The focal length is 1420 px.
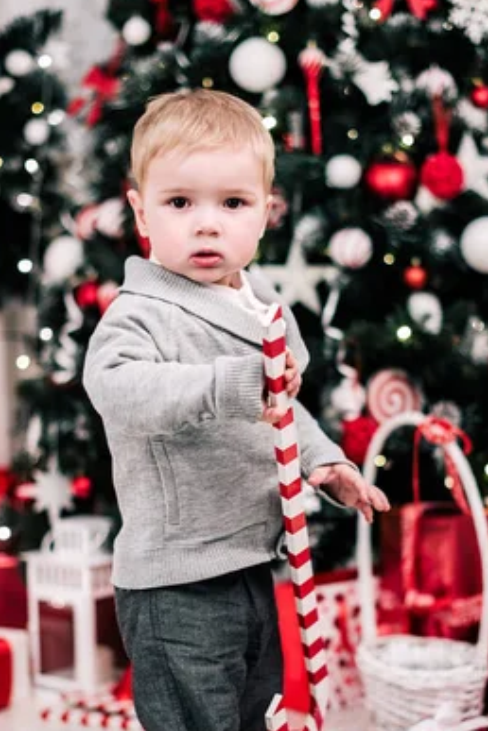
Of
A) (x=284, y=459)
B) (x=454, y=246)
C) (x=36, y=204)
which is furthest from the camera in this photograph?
(x=36, y=204)

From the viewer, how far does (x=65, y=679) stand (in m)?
2.98

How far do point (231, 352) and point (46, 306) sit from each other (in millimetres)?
1480

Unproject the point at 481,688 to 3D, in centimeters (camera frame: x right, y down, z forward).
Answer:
(41, 56, 244)

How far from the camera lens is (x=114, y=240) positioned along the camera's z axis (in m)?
3.14

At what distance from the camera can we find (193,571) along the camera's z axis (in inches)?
70.4

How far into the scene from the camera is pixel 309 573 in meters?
1.76

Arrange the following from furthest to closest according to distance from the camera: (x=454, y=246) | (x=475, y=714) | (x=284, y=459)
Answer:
(x=454, y=246), (x=475, y=714), (x=284, y=459)

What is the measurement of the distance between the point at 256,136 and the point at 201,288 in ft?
0.67

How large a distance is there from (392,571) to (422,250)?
2.20ft

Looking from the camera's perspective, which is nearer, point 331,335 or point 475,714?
point 475,714

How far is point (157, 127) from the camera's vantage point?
1.80 metres

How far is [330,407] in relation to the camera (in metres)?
2.97

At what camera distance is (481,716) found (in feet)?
8.03

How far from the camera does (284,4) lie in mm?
2981

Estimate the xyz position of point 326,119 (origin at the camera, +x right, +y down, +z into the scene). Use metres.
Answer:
(0.18, -0.52, 3.05)

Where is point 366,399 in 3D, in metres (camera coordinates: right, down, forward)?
(0.25, 0.07, 2.93)

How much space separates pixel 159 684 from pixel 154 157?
667 millimetres

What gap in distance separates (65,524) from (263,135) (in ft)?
4.54

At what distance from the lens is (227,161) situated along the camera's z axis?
1780mm

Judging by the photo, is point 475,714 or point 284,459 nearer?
point 284,459

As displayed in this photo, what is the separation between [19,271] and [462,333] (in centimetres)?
125

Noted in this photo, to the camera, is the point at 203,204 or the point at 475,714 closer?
the point at 203,204
